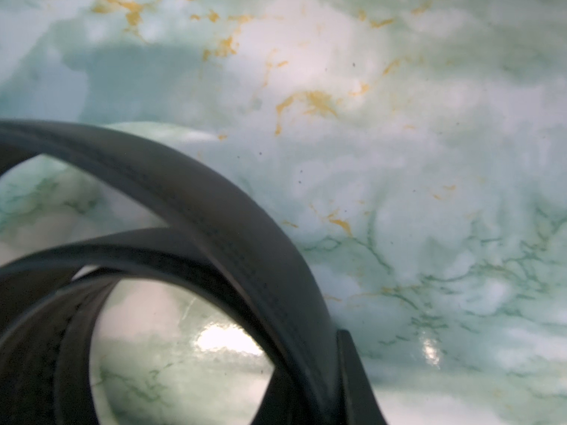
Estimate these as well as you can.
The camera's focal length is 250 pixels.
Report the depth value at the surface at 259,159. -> 9.6 centimetres
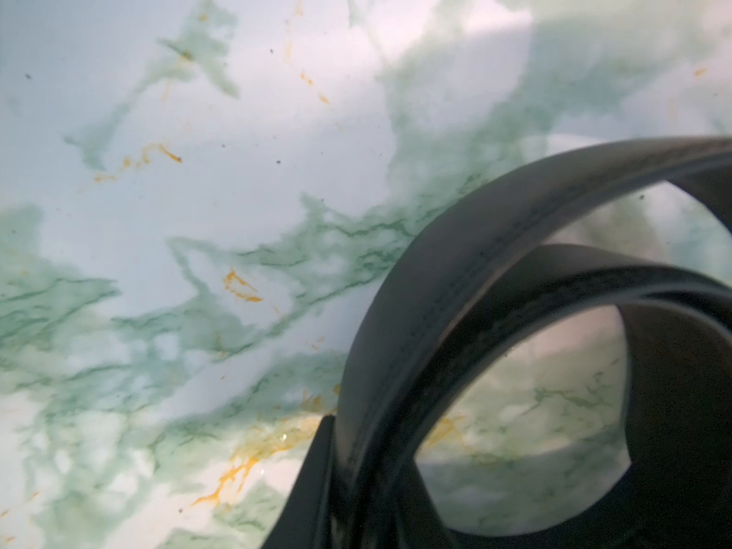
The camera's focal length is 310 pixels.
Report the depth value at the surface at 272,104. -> 7.8 centimetres
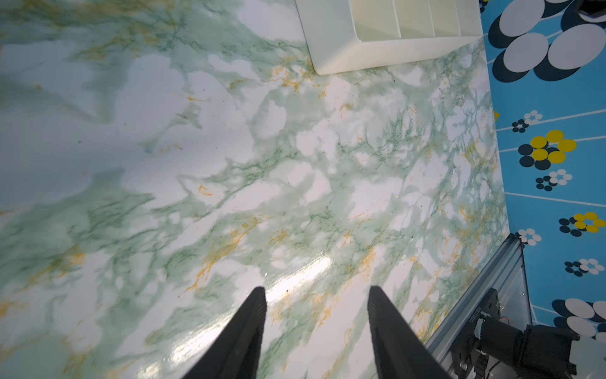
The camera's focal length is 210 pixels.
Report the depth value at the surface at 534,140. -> 52.3 centimetres
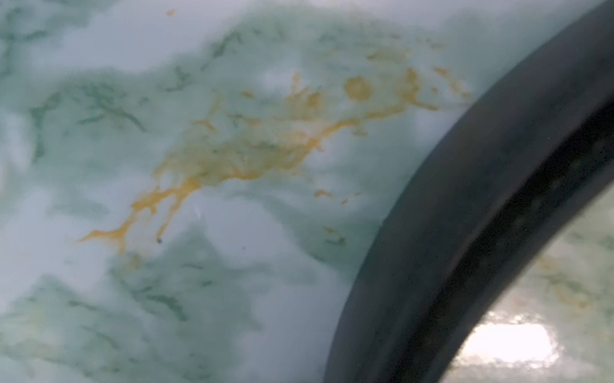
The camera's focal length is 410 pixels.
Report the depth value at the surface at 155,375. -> 9.4 centimetres
